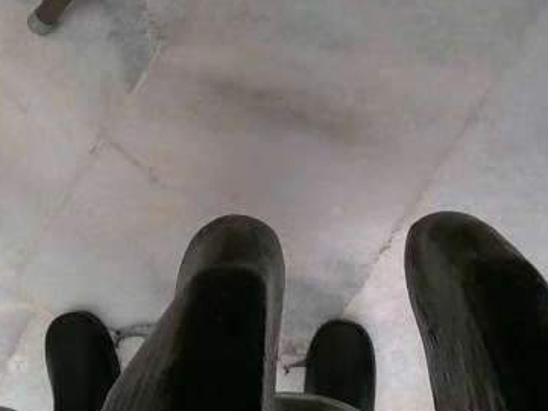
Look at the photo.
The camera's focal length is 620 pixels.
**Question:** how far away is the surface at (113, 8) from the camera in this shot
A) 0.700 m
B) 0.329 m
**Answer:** A) 0.700 m

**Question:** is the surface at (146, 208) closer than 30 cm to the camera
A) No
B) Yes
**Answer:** A) No

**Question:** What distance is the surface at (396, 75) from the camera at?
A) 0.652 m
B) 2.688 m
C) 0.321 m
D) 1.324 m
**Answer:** A) 0.652 m

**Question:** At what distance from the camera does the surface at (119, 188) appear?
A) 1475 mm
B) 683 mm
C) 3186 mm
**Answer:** B) 683 mm

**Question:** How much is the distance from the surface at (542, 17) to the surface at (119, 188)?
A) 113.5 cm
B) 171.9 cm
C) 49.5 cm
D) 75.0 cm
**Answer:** C) 49.5 cm

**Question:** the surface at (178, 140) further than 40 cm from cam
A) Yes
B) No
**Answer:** A) Yes

